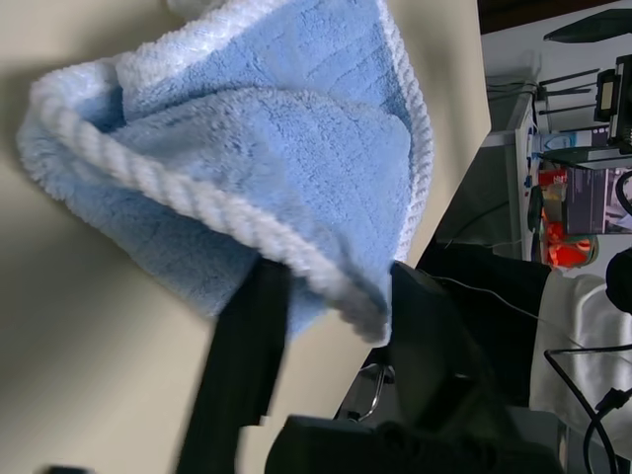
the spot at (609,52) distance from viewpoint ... 173 cm.
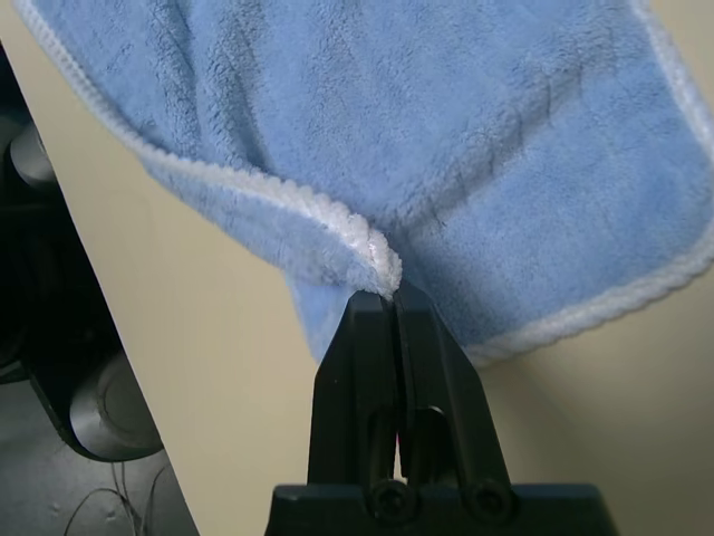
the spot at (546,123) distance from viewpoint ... 15 cm.
